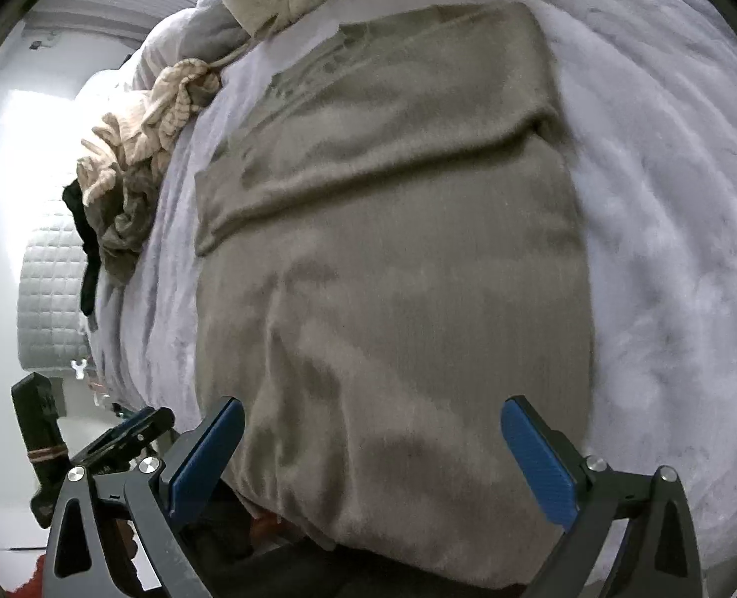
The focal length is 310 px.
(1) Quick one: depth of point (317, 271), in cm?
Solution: 22.8 cm
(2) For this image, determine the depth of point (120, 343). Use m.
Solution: 0.667 m
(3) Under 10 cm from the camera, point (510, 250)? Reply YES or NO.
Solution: NO
